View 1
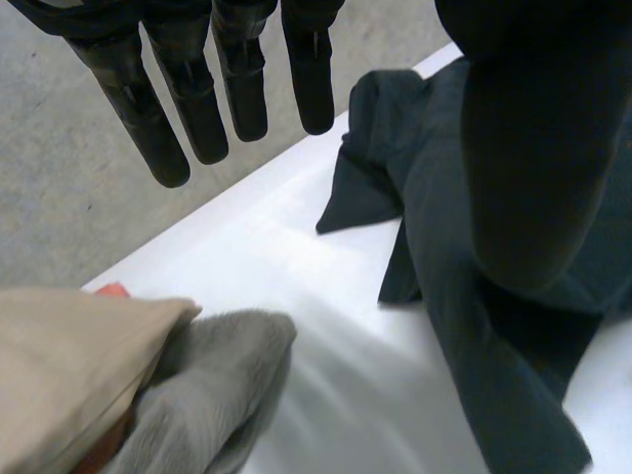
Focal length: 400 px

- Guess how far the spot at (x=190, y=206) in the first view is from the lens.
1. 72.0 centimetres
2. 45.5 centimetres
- 1.
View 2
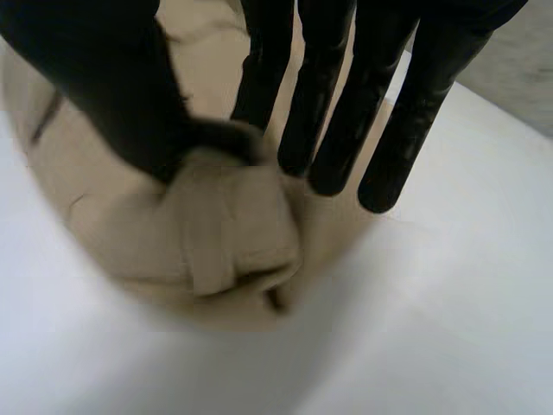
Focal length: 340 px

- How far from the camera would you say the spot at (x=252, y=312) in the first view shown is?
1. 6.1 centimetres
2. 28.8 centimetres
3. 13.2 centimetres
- 2.
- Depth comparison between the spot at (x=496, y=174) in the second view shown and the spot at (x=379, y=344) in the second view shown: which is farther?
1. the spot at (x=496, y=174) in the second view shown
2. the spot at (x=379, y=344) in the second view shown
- 1.
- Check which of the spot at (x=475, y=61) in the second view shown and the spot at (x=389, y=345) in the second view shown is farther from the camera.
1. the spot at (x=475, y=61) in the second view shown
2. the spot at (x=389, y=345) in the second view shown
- 1.
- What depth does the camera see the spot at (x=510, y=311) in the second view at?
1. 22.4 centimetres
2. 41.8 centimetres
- 1.
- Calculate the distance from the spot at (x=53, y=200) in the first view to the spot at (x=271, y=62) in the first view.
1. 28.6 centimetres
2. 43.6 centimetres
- 2.
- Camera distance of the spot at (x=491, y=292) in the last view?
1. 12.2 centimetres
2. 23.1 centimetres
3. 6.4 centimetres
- 2.
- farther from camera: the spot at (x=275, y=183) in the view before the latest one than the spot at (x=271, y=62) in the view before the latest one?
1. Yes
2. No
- 2.
